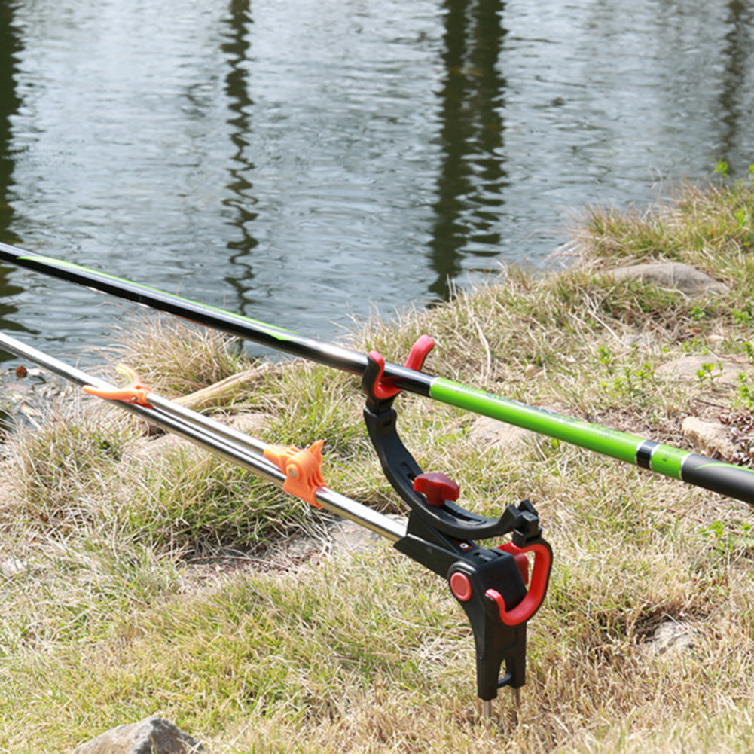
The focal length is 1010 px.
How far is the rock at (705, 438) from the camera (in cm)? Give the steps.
Opposite edges: (682, 434), (735, 445)
Real size ≈ 18.5 cm
Size in the image = √((735 - 682)² + (445 - 434)²) = 54 px
Distance = focal length · real size / size in the image = 1010 · 18.5 / 54 = 346.0 cm
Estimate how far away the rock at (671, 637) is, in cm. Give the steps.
Opposite edges: (650, 643), (693, 642)
Real size ≈ 10.5 cm
Size in the image = √((693 - 650)² + (643 - 642)²) = 43 px
Distance = focal length · real size / size in the image = 1010 · 10.5 / 43 = 246.6 cm
